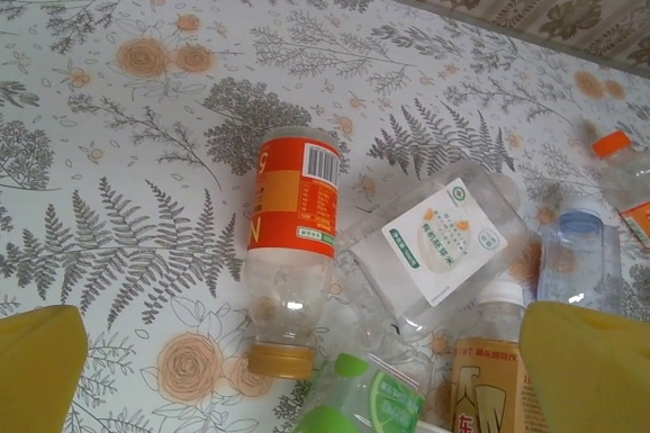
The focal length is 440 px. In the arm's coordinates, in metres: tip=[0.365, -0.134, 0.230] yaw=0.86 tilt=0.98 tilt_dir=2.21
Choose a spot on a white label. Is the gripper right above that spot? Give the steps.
White label: at (443, 238)
Spot straight below the gripper: (197, 372)
Gap right in the picture ≈ 0.157 m
Gap up in the picture ≈ 0.083 m
Picture right, in the arm's axes = (cos(yaw), sin(yaw)) = (cos(0.86), sin(0.86)) = (0.652, 0.758)
Picture up, in the arm's axes = (-sin(yaw), cos(yaw)) = (-0.758, 0.652)
Move = gap right × picture right + gap up × picture up = 0.157 × (0.652, 0.758) + 0.083 × (-0.758, 0.652) = (0.039, 0.173) m
New position = tip + move = (0.365, -0.134) + (0.039, 0.173) = (0.404, 0.039) m
Length of the move = √(0.039² + 0.173²) = 0.177 m
Lined up (within 0.02 m)? 0.177 ≥ 0.02, so no
